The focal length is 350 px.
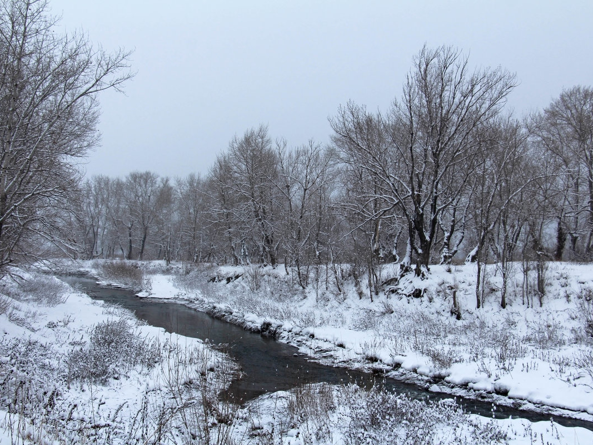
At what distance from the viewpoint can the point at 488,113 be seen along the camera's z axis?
57.9ft

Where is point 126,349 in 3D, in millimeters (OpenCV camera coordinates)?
(-4949, 3700, 10306)

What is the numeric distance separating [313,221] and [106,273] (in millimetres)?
27168

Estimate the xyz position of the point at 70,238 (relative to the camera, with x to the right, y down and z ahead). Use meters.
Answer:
(-7.43, 0.54, 11.67)

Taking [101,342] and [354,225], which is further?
[354,225]

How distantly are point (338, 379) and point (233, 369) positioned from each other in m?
3.38

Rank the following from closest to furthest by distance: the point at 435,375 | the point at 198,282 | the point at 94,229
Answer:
the point at 435,375 → the point at 198,282 → the point at 94,229

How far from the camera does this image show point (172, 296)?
28.6 meters

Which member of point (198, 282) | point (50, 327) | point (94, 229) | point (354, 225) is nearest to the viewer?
point (50, 327)

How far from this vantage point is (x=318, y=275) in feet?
78.2

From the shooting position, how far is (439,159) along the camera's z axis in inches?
701

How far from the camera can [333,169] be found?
28.8 metres

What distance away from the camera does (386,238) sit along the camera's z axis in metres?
27.0

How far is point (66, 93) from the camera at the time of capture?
11728mm

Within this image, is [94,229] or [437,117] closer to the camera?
[437,117]

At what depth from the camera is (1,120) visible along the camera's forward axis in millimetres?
11196

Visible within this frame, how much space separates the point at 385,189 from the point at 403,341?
32.9 feet

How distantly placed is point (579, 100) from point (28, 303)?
34.2 metres

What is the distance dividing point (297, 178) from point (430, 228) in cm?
1369

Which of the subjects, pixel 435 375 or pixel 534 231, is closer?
pixel 435 375

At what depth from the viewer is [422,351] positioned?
11.5 m

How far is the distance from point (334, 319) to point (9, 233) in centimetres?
1372

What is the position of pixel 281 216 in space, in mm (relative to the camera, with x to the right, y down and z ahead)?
(-1251, -538, 29475)
